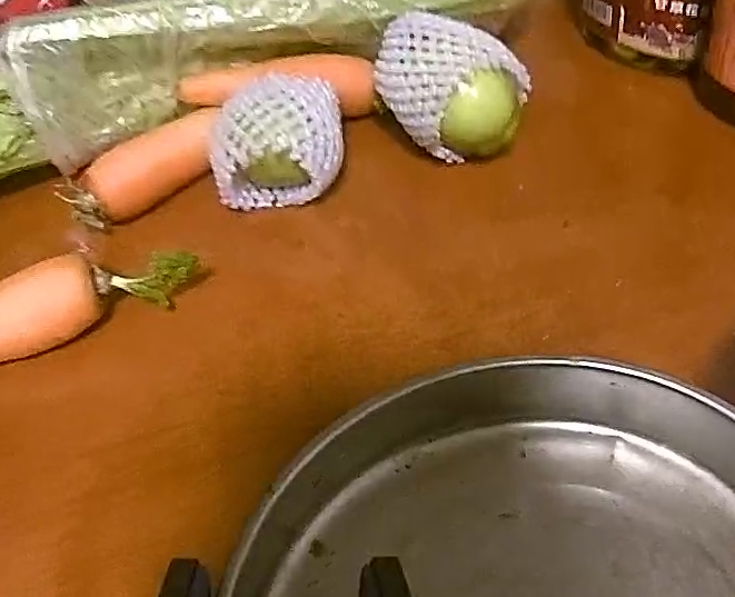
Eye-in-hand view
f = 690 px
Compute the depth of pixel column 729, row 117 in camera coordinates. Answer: I'd estimate 31.8 centimeters.
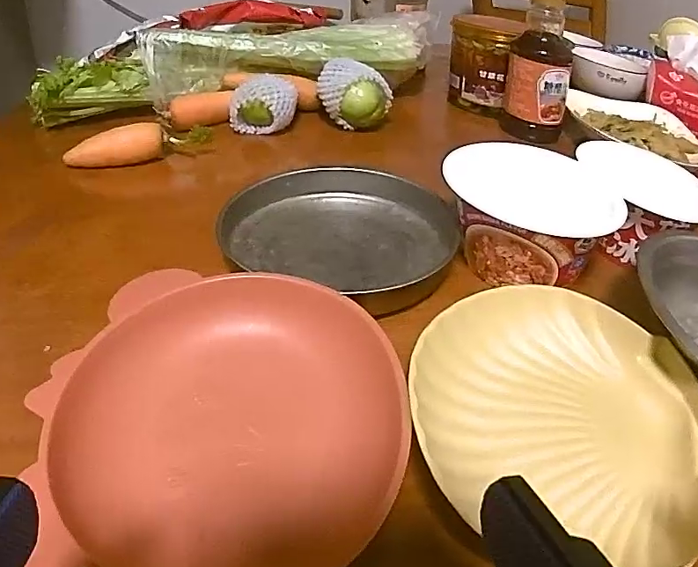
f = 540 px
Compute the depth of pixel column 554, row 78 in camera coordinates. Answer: I'd estimate 44.1 centimeters.
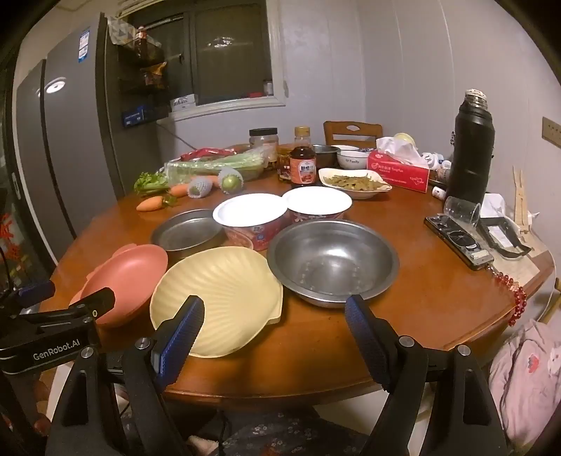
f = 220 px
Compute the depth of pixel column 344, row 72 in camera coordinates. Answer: I'd estimate 117.1 centimeters.
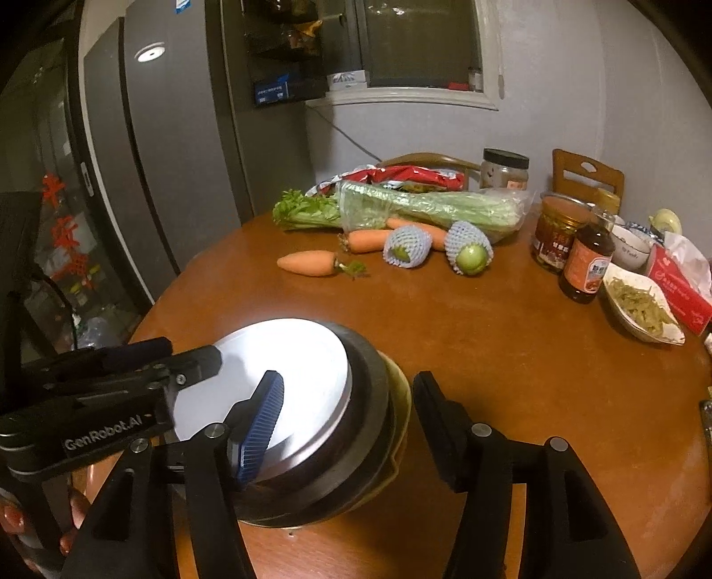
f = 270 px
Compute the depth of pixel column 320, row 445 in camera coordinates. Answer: I'd estimate 9.9 centimeters.
